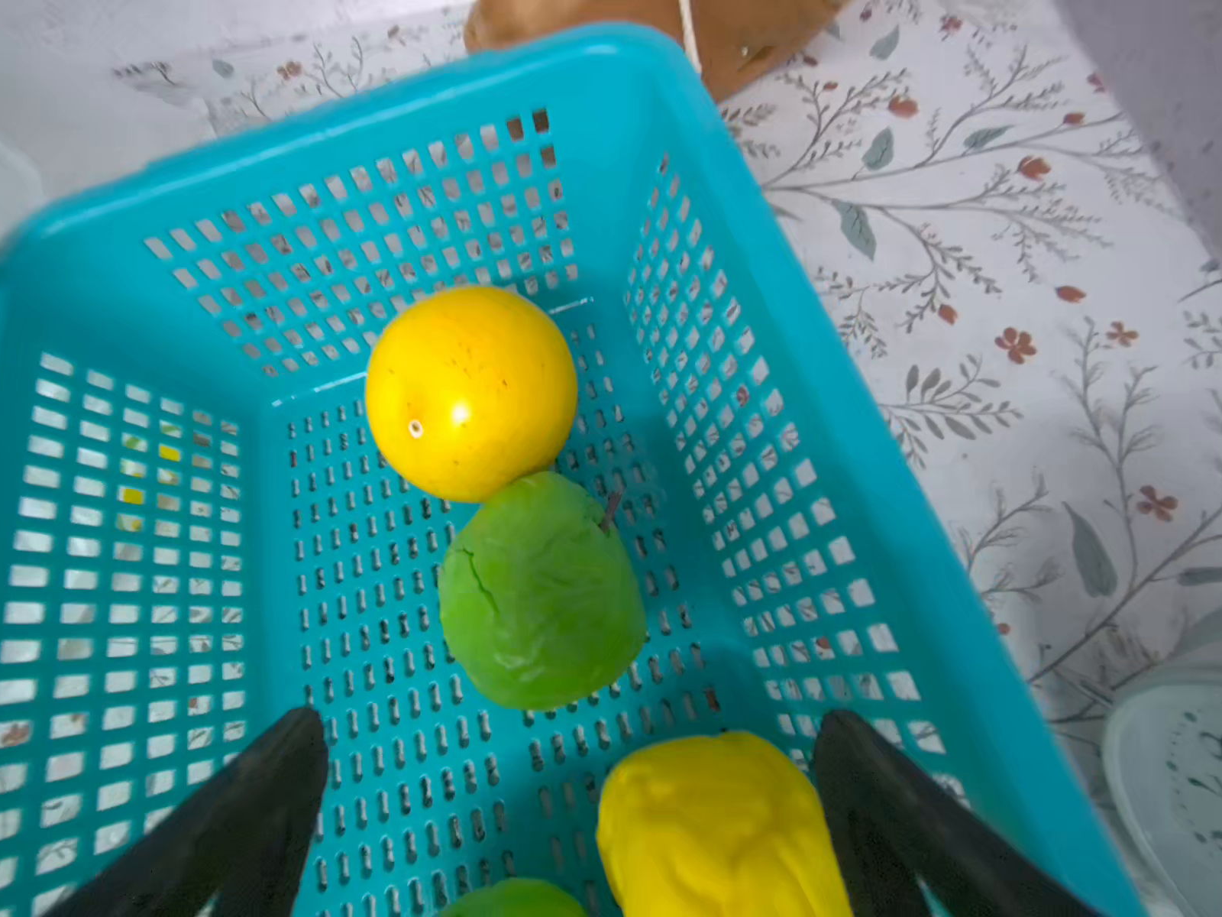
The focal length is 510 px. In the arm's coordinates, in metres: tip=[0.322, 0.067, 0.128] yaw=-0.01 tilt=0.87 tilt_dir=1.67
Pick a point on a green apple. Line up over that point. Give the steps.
Green apple: pixel (542, 592)
Where the gripper would land: (612, 708)
Error right in the picture ≈ -0.019 m
Error up in the picture ≈ 0.035 m
Picture right, in the arm's axes = (cos(yaw), sin(yaw)) = (cos(-0.01), sin(-0.01)) = (1.000, -0.010)
Picture up, in the arm's axes = (-sin(yaw), cos(yaw)) = (0.010, 1.000)
Move = error right * picture right + error up * picture up = -0.019 * (1.000, -0.010) + 0.035 * (0.010, 1.000) = (-0.019, 0.035) m
New position = tip + move = (0.322, 0.067) + (-0.019, 0.035) = (0.303, 0.102) m
Distance to move = sqrt((-0.019)^2 + 0.035^2) = 0.040 m
Lined up before moving (within 0.02 m)? 0.040 >= 0.02, so no
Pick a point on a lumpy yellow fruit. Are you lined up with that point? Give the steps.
Lumpy yellow fruit: pixel (719, 825)
Where the gripper would land: (612, 708)
Error right in the picture ≈ 0.032 m
Error up in the picture ≈ -0.024 m
Picture right, in the arm's axes = (cos(yaw), sin(yaw)) = (cos(-0.01), sin(-0.01)) = (1.000, -0.010)
Picture up, in the arm's axes = (-sin(yaw), cos(yaw)) = (0.010, 1.000)
Move = error right * picture right + error up * picture up = 0.032 * (1.000, -0.010) + (-0.024) * (0.010, 1.000) = (0.032, -0.024) m
New position = tip + move = (0.322, 0.067) + (0.032, -0.024) = (0.354, 0.043) m
Distance to move = sqrt(0.032^2 + (-0.024)^2) = 0.040 m
Lined up (within 0.02 m)? 0.040 >= 0.02, so no
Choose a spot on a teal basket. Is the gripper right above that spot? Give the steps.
Teal basket: pixel (321, 118)
Where the gripper would land: (612, 708)
Error right in the picture ≈ -0.097 m
Error up in the picture ≈ 0.189 m
Picture right, in the arm's axes = (cos(yaw), sin(yaw)) = (cos(-0.01), sin(-0.01)) = (1.000, -0.010)
Picture up, in the arm's axes = (-sin(yaw), cos(yaw)) = (0.010, 1.000)
Move = error right * picture right + error up * picture up = -0.097 * (1.000, -0.010) + 0.189 * (0.010, 1.000) = (-0.095, 0.190) m
New position = tip + move = (0.322, 0.067) + (-0.095, 0.190) = (0.227, 0.257) m
Distance to move = sqrt((-0.095)^2 + 0.190^2) = 0.212 m
Lined up (within 0.02 m)? 0.212 >= 0.02, so no
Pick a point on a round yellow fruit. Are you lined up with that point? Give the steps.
Round yellow fruit: pixel (470, 393)
Where the gripper would land: (612, 708)
Error right in the picture ≈ -0.049 m
Error up in the picture ≈ 0.106 m
Picture right, in the arm's axes = (cos(yaw), sin(yaw)) = (cos(-0.01), sin(-0.01)) = (1.000, -0.010)
Picture up, in the arm's axes = (-sin(yaw), cos(yaw)) = (0.010, 1.000)
Move = error right * picture right + error up * picture up = -0.049 * (1.000, -0.010) + 0.106 * (0.010, 1.000) = (-0.048, 0.106) m
New position = tip + move = (0.322, 0.067) + (-0.048, 0.106) = (0.274, 0.173) m
Distance to move = sqrt((-0.048)^2 + 0.106^2) = 0.116 m
Lined up (within 0.02 m)? 0.116 >= 0.02, so no
